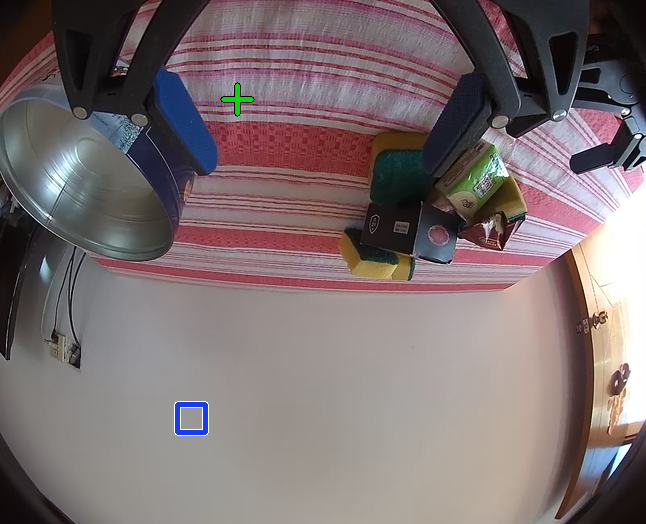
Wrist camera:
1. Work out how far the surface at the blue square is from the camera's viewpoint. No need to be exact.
16 inches
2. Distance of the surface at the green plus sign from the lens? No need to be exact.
6 inches
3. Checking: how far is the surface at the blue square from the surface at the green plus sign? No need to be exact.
23 inches
